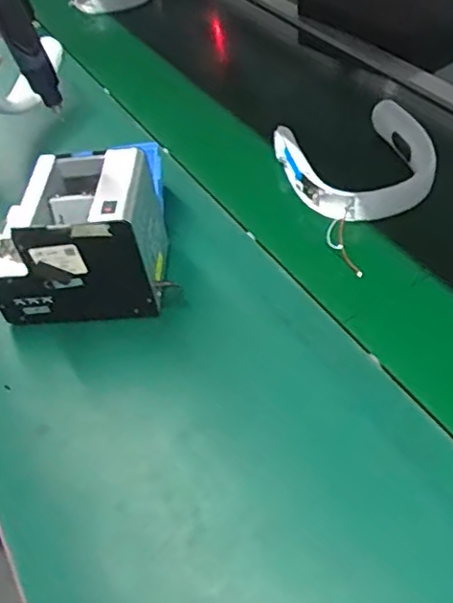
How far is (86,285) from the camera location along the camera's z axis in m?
0.67

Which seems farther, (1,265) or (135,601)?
(1,265)

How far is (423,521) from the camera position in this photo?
0.54 metres

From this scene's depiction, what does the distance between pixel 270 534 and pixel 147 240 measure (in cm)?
33.4

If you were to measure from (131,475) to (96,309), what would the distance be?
0.20 meters

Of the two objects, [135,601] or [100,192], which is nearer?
[135,601]

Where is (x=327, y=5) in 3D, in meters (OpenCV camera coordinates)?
(0.252, -0.741, 1.551)

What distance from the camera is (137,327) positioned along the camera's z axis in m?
0.70

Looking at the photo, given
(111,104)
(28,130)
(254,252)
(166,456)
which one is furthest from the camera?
(111,104)

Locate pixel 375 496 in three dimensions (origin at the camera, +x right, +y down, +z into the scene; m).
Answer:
(0.139, 0.182, 0.570)

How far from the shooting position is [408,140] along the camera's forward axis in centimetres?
86.3

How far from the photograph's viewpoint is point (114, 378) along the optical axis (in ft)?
2.20

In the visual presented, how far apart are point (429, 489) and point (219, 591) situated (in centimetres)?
21.0

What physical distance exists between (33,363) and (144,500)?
219mm

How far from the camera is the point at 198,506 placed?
21.72 inches

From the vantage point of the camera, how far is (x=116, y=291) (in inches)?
26.78

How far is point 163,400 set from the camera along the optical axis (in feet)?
2.15

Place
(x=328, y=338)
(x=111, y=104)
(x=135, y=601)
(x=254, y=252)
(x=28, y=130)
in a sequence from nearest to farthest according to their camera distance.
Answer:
(x=135, y=601)
(x=328, y=338)
(x=254, y=252)
(x=28, y=130)
(x=111, y=104)

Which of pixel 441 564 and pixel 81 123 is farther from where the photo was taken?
pixel 81 123

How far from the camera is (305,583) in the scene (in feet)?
1.64

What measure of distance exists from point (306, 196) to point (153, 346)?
308 millimetres

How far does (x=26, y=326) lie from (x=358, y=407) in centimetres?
38.1

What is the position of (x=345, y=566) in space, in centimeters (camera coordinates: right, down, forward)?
(10.0, 22.3, 51.4)
